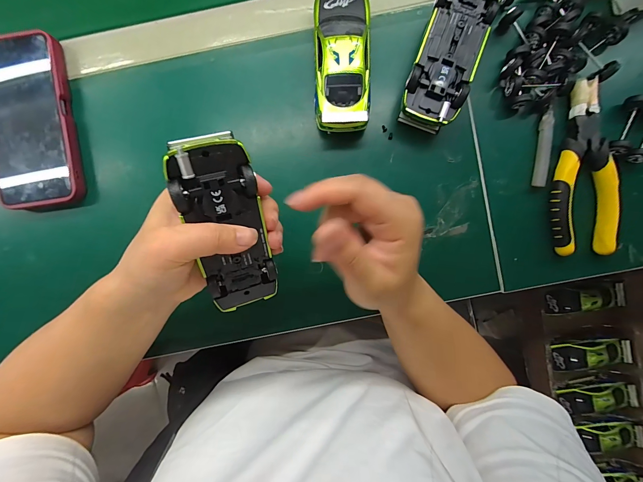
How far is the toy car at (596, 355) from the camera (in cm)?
50.5
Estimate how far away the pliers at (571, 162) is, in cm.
28.0
